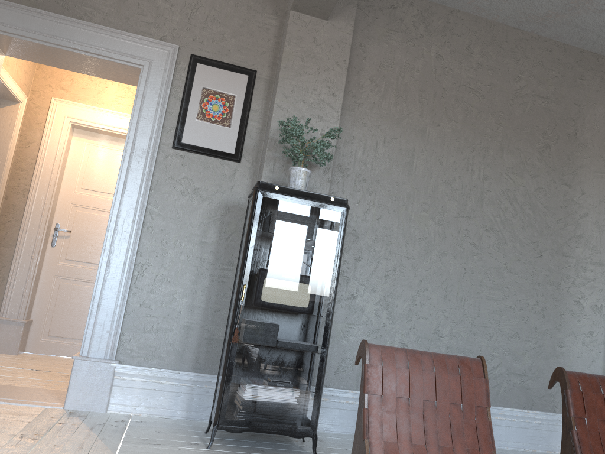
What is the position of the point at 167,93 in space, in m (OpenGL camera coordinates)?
(-1.05, 0.89, -3.48)

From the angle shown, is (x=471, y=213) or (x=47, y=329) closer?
(x=471, y=213)

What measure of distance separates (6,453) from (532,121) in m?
4.08

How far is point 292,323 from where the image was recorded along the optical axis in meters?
2.93

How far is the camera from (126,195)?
3.35m

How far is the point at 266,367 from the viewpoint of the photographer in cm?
286

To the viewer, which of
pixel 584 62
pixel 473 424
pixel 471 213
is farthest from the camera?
pixel 584 62

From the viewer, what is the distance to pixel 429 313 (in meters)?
3.83

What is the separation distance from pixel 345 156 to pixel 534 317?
6.33 ft

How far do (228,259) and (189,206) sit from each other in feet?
1.43

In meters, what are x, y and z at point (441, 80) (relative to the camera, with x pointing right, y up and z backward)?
(0.91, 1.14, -4.07)

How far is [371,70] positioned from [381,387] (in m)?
2.71

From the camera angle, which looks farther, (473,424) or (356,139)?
(356,139)

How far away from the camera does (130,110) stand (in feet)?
17.0

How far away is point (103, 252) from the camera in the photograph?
3.30 m

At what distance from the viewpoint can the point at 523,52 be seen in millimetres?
4307

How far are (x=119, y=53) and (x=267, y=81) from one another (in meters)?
0.99

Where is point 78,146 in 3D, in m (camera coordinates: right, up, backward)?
(-2.43, 0.80, -5.17)

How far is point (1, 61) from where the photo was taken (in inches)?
141

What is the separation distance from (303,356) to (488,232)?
189 centimetres

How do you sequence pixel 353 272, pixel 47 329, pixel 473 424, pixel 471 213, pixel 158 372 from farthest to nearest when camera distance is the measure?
pixel 47 329 → pixel 471 213 → pixel 353 272 → pixel 158 372 → pixel 473 424

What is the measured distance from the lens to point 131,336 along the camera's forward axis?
328 centimetres
